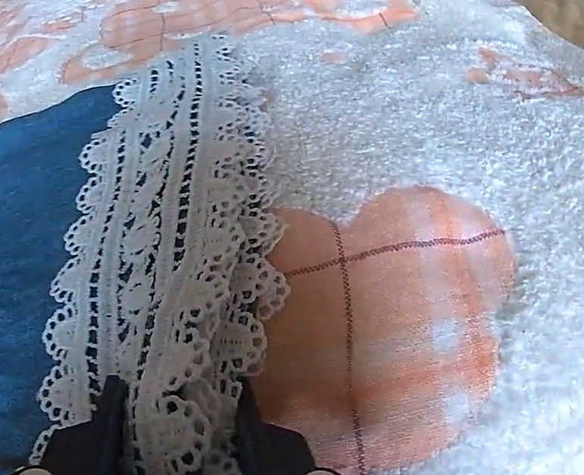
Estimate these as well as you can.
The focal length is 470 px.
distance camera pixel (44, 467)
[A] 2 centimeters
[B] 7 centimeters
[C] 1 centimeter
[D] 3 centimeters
B

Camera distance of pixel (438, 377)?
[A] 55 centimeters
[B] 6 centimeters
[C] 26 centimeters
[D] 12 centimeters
D

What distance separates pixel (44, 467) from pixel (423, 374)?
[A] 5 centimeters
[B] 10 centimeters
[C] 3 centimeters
B

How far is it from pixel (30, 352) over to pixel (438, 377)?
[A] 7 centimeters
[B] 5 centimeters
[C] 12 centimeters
C

